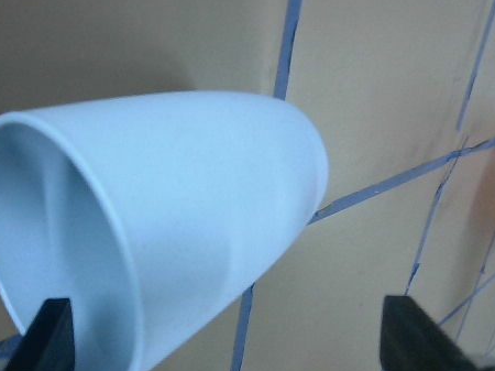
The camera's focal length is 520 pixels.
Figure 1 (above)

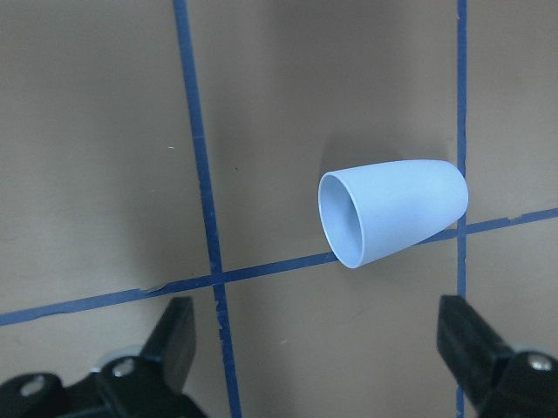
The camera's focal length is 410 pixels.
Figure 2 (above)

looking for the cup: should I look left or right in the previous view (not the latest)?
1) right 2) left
2
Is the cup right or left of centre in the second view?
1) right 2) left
1
